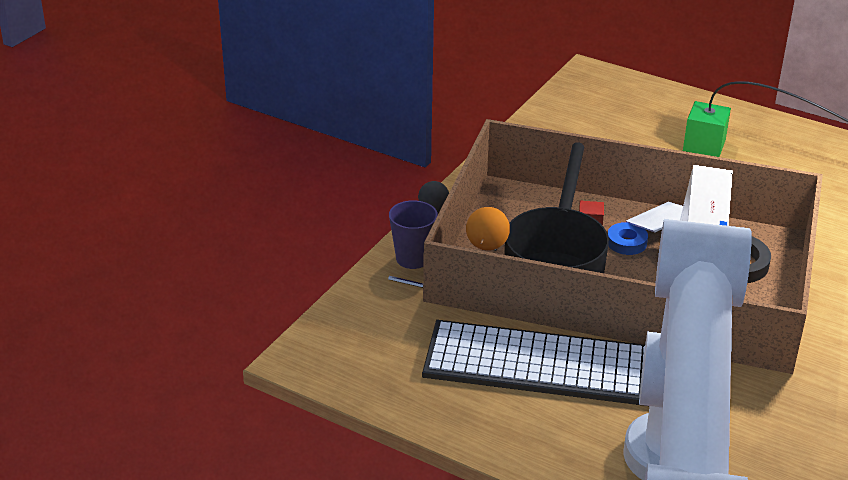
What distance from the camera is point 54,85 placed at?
4.39 meters

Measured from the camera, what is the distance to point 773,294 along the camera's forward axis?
7.518 feet

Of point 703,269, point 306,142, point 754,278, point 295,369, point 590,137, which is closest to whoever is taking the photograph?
point 703,269

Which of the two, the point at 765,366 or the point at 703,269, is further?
the point at 765,366

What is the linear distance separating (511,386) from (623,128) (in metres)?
0.81

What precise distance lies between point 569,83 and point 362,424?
108.6 centimetres

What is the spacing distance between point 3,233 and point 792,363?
237.0cm

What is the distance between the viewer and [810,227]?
228.2 centimetres

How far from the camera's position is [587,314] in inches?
86.04

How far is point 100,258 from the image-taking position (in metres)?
3.66

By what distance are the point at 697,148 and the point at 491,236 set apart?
2.040 feet

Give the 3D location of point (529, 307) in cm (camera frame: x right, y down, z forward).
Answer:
(17.0, 10.9, 221.1)

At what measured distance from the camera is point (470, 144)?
4141 millimetres

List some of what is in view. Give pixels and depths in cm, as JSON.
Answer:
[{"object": "keyboard", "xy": [535, 361], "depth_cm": 212.7}, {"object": "tile", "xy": [657, 216], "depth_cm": 240.3}]

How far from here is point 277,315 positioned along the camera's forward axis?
347.8 cm

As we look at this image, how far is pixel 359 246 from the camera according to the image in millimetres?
3719

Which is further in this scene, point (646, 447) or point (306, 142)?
point (306, 142)

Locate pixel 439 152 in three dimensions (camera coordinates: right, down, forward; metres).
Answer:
(0.046, -0.261, 4.103)
